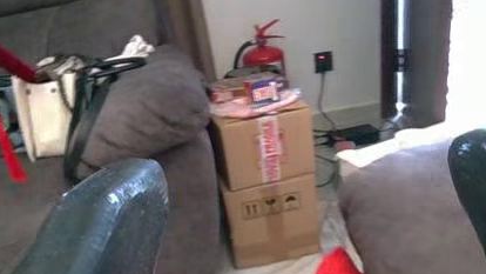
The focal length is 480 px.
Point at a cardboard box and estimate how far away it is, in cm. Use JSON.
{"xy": [274, 219], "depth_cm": 119.4}
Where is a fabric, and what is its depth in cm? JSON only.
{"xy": [411, 233], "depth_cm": 41.7}
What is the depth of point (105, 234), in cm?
6.7
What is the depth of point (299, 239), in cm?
123.2
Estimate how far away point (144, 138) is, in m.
0.835
